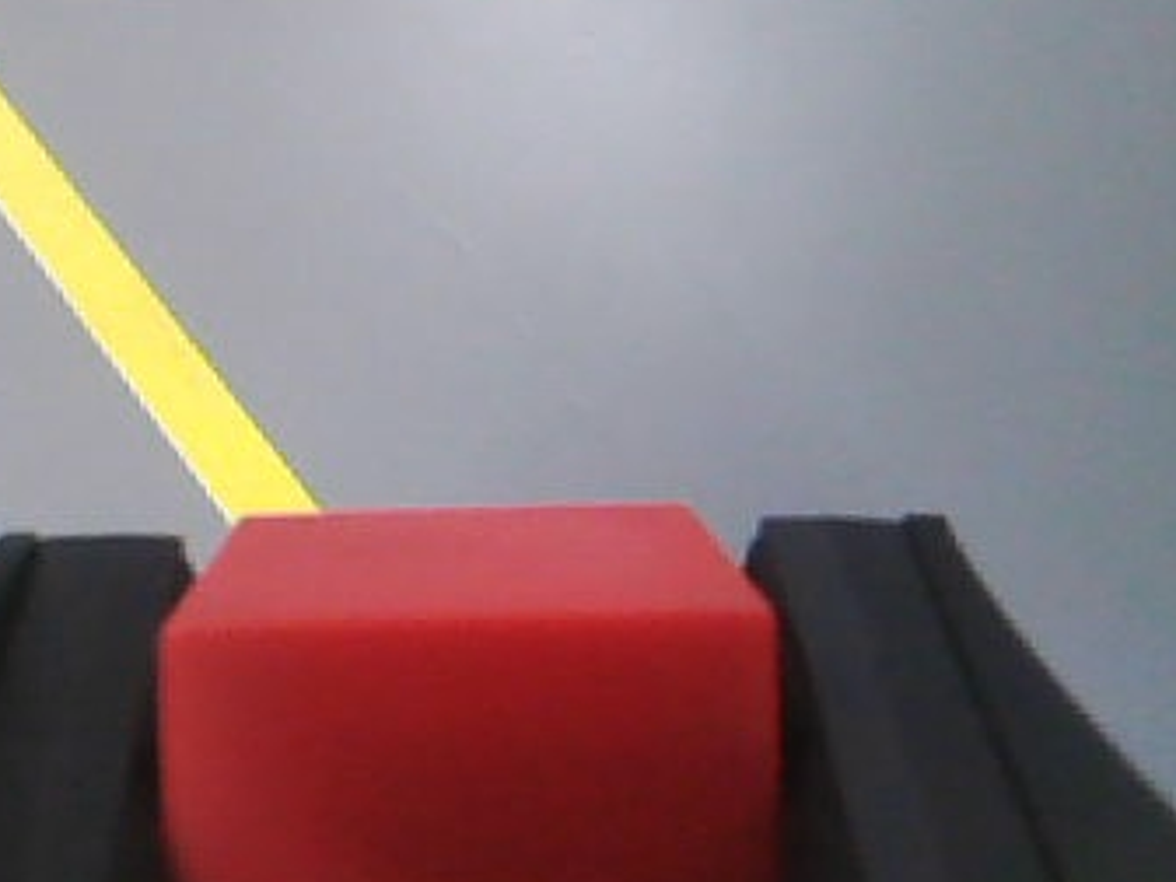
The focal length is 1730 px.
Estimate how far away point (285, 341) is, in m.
1.232
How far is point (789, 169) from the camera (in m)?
1.342
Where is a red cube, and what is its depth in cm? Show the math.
Position in the image: (467, 740)
Opposite edges: (166, 820), (779, 814)
Apparent size = sqrt((779 - 166)^2 + (820 - 814)^2) = 613 px
Physical size ≈ 3.6 cm
Distance from the camera = focal length * physical size / apparent size = 1730 * 3.6 / 613 = 10.2 cm
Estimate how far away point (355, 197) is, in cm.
129.9
